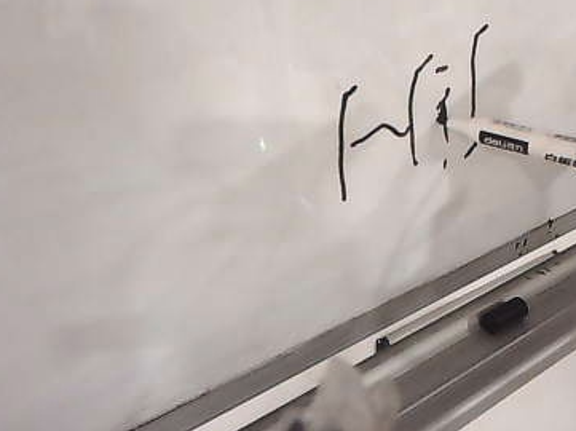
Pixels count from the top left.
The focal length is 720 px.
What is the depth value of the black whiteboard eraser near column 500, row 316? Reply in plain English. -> Roughly 49cm.
